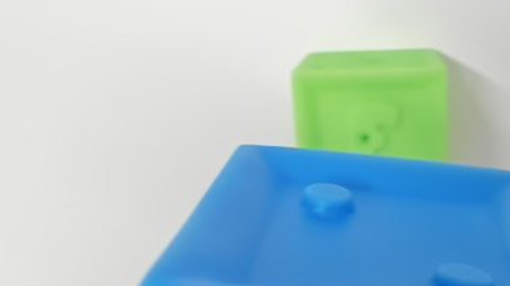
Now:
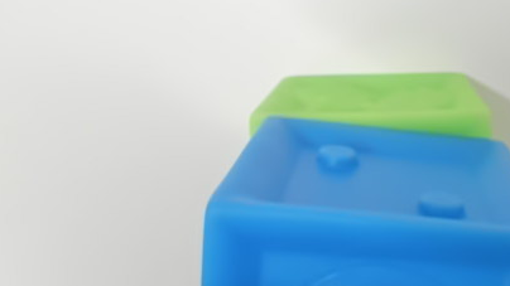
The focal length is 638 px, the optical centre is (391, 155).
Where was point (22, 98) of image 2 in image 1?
[123, 70]
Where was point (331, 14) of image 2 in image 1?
[340, 8]
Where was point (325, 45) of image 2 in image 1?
[336, 30]
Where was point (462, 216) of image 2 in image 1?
moved
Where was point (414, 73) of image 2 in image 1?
[399, 49]
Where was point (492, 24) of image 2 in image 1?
[453, 14]
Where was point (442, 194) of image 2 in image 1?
moved
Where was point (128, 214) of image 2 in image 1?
[196, 154]
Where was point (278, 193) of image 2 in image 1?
moved
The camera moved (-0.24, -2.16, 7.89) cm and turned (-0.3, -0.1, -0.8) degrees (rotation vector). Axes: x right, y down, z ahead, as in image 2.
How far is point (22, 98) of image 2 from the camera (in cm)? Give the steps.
In image 1: (123, 70)
Lens distortion: small
With the camera's turn undone = (123, 70) rotated by (0.3, 0.1, 0.8) degrees = (125, 63)
Parallax in x = 125 - 22 = 103 px
Pixels from centre = 125 - 391 = -266 px
Depth = (focal length · move right - pixels from centre · move ahead) / parallax = (638 · (-0.24) - (-266) · 7.89) / 103 = (-153.12 - (-2098.74)) / 103 = 1945.62 / 103 = 18.9 cm
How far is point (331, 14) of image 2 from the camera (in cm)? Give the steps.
In image 1: (340, 8)
Lens distortion: small
With the camera's turn undone = (340, 8) rotated by (0.3, 0.1, 0.8) degrees = (343, 4)
Parallax in x = 343 - 331 = 12 px
Pixels from centre = 343 - 391 = -48 px
Depth = (focal length · move right - pixels from centre · move ahead) / parallax = (638 · (-0.24) - (-48) · 7.89) / 12 = (-153.12 - (-378.72)) / 12 = 225.6 / 12 = 18.8 cm
